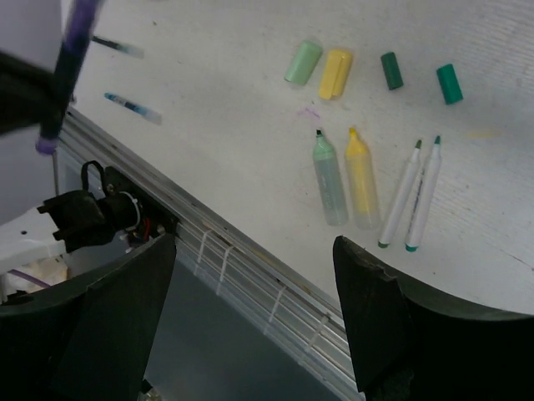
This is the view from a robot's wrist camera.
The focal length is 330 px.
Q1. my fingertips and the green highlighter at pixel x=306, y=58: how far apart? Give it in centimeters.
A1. 23.8 cm.

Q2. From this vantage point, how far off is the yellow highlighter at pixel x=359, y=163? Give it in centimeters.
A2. 32.1 cm.

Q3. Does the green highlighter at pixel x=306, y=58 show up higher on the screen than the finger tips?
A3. Yes.

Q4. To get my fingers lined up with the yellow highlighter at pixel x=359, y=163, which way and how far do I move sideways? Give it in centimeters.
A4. Right by 9.6 cm.

